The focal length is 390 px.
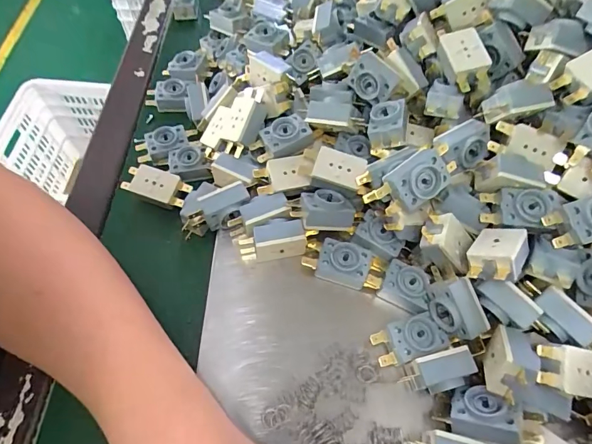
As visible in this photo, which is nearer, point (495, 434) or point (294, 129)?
point (495, 434)

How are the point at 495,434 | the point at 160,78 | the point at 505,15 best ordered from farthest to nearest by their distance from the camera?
the point at 160,78 > the point at 505,15 > the point at 495,434

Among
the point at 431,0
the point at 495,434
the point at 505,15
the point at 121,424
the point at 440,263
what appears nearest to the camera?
the point at 121,424

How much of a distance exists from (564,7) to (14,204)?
417 mm

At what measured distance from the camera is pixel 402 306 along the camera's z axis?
278mm

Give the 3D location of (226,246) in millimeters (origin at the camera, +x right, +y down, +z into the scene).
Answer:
(-53, 19, 303)

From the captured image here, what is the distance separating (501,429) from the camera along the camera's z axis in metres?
0.221

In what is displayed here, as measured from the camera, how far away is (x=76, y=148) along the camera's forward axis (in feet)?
4.290

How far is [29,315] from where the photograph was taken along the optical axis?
243 mm

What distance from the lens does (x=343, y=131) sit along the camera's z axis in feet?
1.023

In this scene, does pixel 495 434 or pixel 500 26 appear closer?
pixel 495 434

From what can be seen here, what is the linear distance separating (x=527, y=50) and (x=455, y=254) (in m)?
0.172

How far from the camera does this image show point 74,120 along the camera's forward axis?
123.7 cm

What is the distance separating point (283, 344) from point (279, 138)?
15.1 cm

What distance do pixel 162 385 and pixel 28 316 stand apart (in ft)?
0.335

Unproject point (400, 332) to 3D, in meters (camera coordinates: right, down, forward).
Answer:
(0.069, 0.073, 0.259)

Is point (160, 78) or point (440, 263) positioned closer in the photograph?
point (440, 263)

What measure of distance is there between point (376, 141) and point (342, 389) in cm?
17.5

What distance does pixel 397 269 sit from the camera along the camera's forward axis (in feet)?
0.923

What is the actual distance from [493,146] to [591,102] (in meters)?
0.064

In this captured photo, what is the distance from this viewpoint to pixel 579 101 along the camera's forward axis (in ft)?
0.872

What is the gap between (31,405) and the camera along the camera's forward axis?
0.266 m

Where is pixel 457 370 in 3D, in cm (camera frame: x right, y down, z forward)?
(10.0, 9.2, 24.3)
